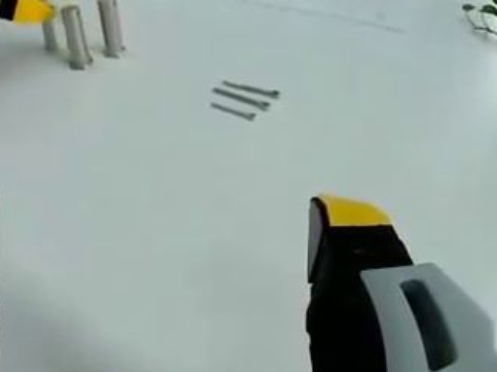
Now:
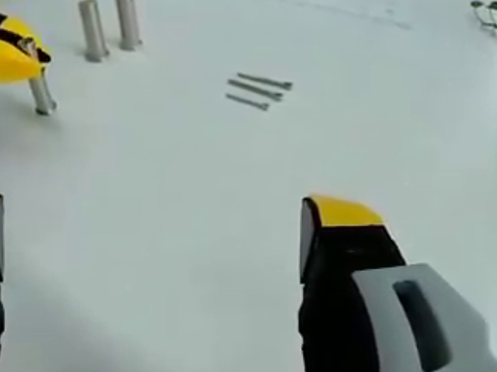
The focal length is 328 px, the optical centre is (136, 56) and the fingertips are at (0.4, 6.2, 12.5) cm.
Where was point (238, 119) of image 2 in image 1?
[226, 128]
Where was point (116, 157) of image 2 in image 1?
[101, 166]
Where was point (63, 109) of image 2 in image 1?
[48, 116]
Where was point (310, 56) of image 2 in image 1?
[298, 61]
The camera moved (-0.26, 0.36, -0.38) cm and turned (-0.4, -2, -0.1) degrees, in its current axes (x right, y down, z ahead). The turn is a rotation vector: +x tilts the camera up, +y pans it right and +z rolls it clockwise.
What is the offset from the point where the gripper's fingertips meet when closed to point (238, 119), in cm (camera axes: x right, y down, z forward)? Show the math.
In image 1: (226, 128)
Lens distortion: small
With the camera's turn undone = (226, 128) rotated by (0.4, 2, 0.1) degrees = (238, 126)
Disparity in y = 126 - 119 = 7 px, too small to triangulate
Depth ~ 24.6 cm
Right of the camera ~ 8.1 cm
Down from the camera ~ 5.0 cm
From the fingertips = (right, down, depth) - fingertips = (8.1, 5.0, 24.6) - (0.4, 6.2, 12.5) = (7.7, -1.2, 12.1) cm
Between the fingers? no
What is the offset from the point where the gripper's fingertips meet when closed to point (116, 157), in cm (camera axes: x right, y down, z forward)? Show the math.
In image 1: (101, 166)
Lens distortion: small
With the camera's turn undone = (101, 166) rotated by (0.4, 2, 0.1) degrees = (112, 163)
Disparity in y = 163 - 157 = 6 px, too small to triangulate
Depth ~ 22.9 cm
Right of the camera ~ -1.5 cm
Down from the camera ~ 7.4 cm
From the fingertips = (right, down, depth) - fingertips = (-1.5, 7.4, 22.9) - (0.4, 6.2, 12.5) = (-1.9, 1.2, 10.4) cm
Between the fingers? no
